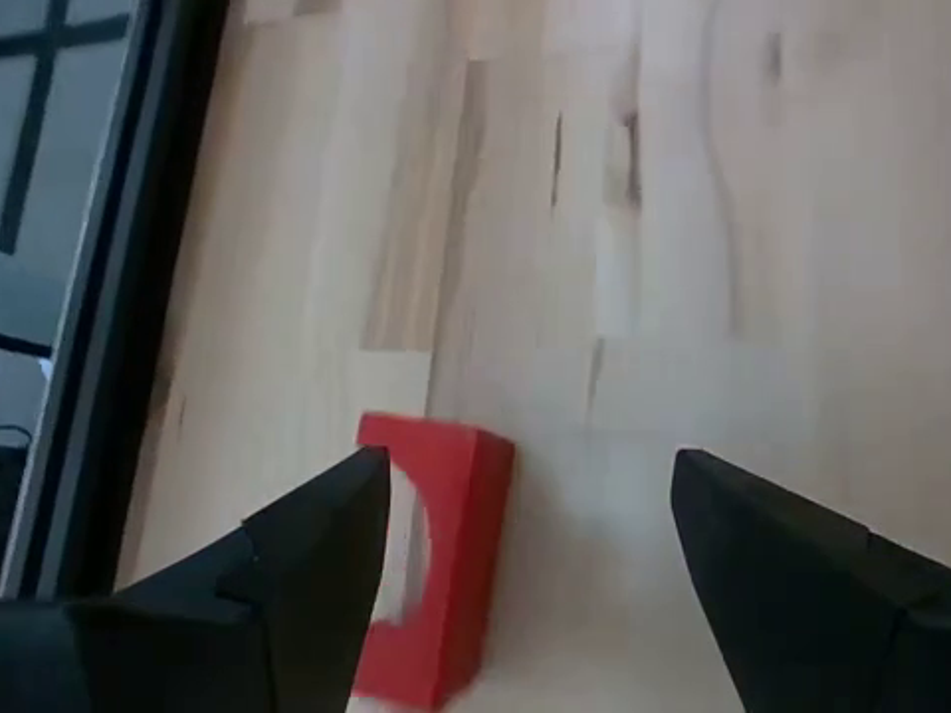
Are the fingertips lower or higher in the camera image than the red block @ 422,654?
Higher.
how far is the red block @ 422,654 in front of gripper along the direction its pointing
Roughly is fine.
1 cm.
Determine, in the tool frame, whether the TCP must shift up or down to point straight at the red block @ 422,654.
Down.
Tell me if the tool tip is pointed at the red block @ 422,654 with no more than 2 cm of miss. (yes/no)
No.
